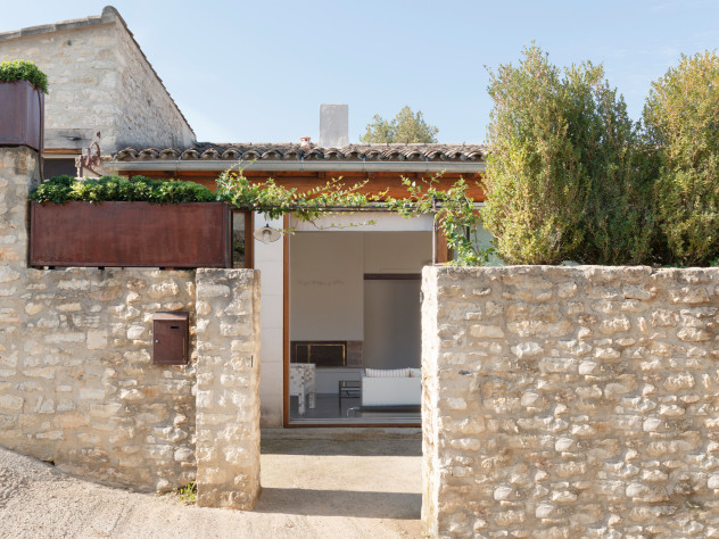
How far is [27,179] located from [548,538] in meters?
5.11

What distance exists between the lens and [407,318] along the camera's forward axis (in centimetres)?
1190

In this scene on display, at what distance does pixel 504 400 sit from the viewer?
4.08 m

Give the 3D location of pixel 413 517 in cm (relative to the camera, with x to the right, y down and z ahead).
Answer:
(46, 213, 465)

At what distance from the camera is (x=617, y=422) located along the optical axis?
4.09 metres

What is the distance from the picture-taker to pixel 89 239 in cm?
454

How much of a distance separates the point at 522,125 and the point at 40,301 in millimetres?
4258

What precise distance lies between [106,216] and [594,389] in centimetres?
418

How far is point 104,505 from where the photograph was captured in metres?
4.19

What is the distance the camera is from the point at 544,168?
425cm

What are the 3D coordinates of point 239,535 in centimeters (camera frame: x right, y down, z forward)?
(-92, 202, 407)

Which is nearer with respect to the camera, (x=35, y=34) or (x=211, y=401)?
(x=211, y=401)

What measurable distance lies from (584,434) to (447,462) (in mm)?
1037

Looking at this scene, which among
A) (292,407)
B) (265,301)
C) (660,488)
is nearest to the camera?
(660,488)

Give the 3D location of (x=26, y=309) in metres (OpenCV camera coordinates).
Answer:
(-2.82, 0.34, 4.45)

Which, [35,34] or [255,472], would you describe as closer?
[255,472]

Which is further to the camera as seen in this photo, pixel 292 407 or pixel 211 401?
pixel 292 407

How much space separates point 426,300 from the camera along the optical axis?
14.8ft

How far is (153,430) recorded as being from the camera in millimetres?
4472

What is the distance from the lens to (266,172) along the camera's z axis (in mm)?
7137

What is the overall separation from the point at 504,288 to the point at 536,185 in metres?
0.86

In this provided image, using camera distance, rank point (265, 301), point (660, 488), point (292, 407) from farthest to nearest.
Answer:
point (292, 407) → point (265, 301) → point (660, 488)

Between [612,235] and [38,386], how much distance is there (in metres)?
4.89
